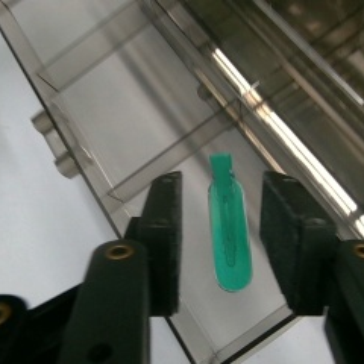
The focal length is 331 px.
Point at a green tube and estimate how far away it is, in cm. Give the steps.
Location: (228, 231)
Opposite edges: (220, 154), (236, 290)
Apparent size = √((236 - 220)² + (290 - 154)²) = 137 px
True size ≈ 4.5 cm
Distance = focal length × true size / apparent size = 331 × 4.5 / 137 = 10.9 cm
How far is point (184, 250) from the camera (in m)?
0.202
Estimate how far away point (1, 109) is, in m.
0.257
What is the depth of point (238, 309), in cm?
18.8
